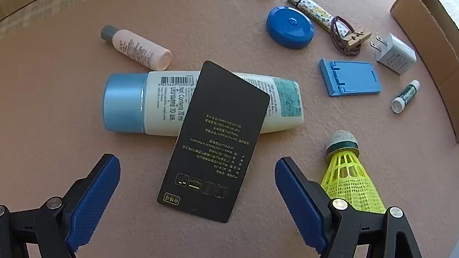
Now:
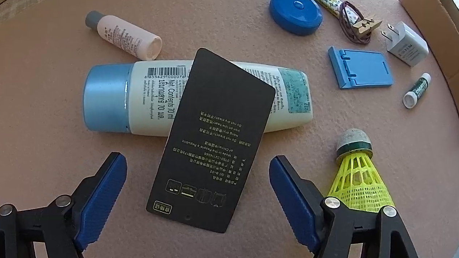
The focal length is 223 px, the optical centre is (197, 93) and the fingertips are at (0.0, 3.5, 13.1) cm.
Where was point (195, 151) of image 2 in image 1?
[201, 148]
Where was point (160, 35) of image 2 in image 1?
[170, 48]
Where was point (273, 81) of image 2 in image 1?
[268, 89]
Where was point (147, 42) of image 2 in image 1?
[159, 55]
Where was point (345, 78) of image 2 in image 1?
[335, 86]
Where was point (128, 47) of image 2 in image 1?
[142, 58]
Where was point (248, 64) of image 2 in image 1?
[247, 75]
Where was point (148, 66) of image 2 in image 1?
[161, 75]
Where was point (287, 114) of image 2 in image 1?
[281, 117]
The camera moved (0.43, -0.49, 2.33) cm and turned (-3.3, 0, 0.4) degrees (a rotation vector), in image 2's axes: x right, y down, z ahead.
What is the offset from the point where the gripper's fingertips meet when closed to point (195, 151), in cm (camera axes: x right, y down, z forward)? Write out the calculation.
Same point in image 1: (201, 148)
Lens distortion: small
Without the rotation = (201, 148) rotated by (3.3, 0, -0.4) degrees = (201, 135)
Disparity in y = 135 - 151 = -16 px
Pixels from centre = 135 - 93 = 42 px
Depth = (focal length * move down - pixels from centre * move ahead) / disparity = (223 * (-0.49) - 42 * 2.33) / (-16) = (-109.27 - 97.86) / (-16) = -207.13 / (-16) = 12.9 cm
Right of the camera: about -0.2 cm
Down from the camera: about 3.5 cm
From the fingertips = (right, down, depth) - fingertips = (-0.2, 3.5, 12.9) - (0.0, 3.5, 13.1) = (-0.2, 0.0, -0.2) cm
Between the fingers? yes
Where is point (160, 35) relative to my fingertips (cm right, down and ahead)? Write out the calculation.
Same point in image 1: (170, 48)
Lens distortion: small
Without the rotation = (170, 48) rotated by (3.3, 0, -0.4) degrees = (169, 35)
Disparity in x = 169 - 160 = 9 px, too small to triangulate
Depth by eye: about 18.3 cm
Right of the camera: about -3.1 cm
Down from the camera: about -4.9 cm
From the fingertips = (right, down, depth) - fingertips = (-3.1, -4.9, 18.3) - (0.0, 3.5, 13.1) = (-3.1, -8.4, 5.2) cm
Between the fingers? no
